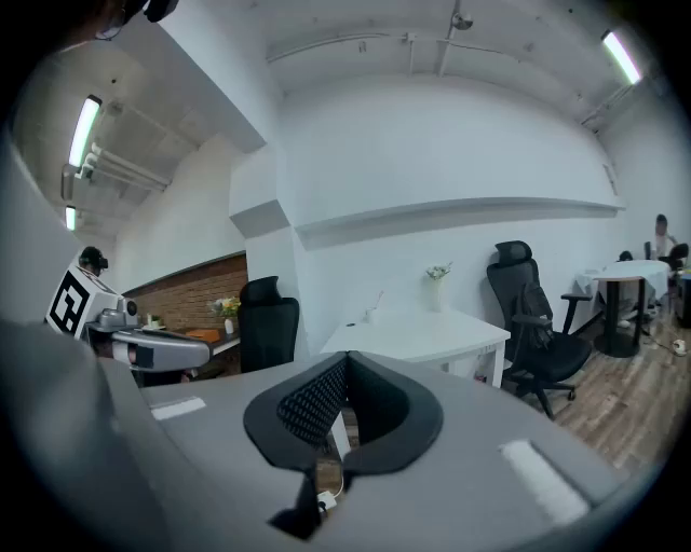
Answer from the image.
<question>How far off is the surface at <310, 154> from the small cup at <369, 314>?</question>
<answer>Straight line: 49.5 inches.</answer>
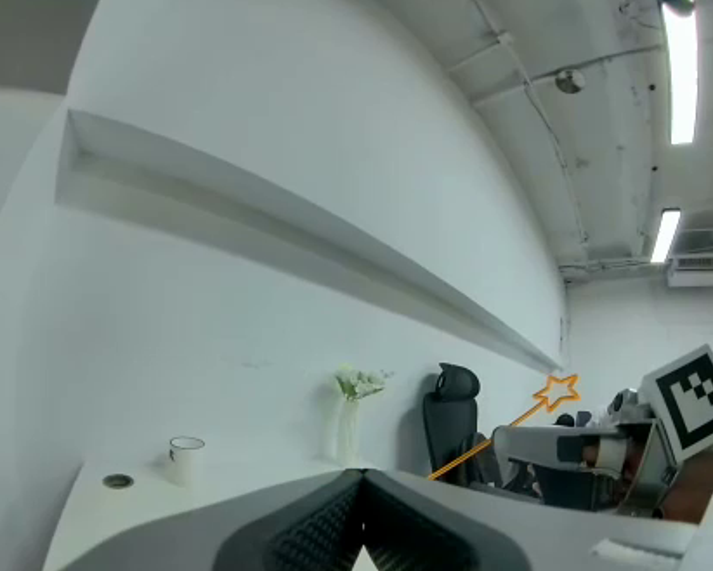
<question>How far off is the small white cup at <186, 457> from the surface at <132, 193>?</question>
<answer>Straight line: 25.0 inches.</answer>
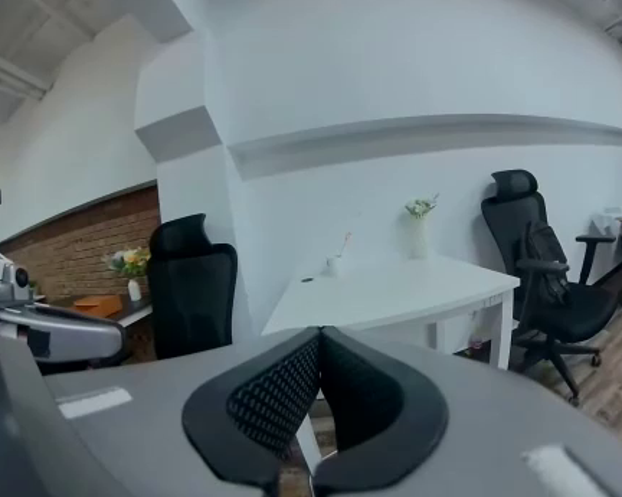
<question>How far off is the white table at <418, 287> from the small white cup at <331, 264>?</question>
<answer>Straight line: 17.0 inches.</answer>
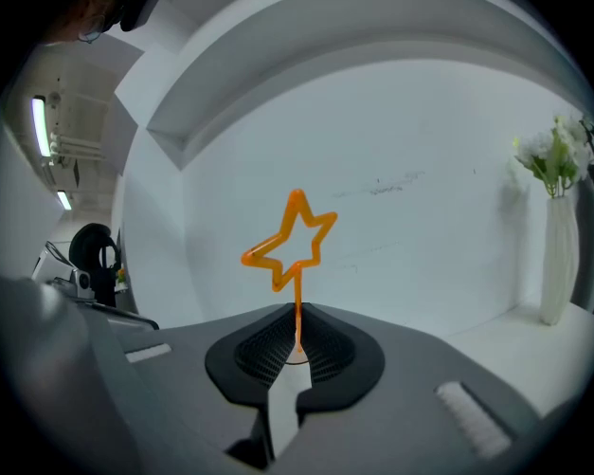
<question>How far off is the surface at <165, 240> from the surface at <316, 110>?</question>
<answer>Straight line: 21.3 inches.</answer>
